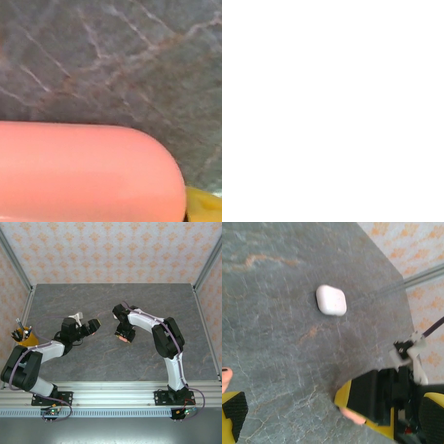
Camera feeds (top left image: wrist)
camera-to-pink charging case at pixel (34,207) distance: 0.07 meters
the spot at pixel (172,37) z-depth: 0.08 meters
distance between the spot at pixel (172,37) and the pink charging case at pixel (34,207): 0.04 meters
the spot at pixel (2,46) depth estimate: 0.07 meters
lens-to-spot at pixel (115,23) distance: 0.07 meters
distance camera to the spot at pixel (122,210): 0.07 meters
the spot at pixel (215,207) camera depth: 0.09 meters
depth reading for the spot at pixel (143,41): 0.08 meters
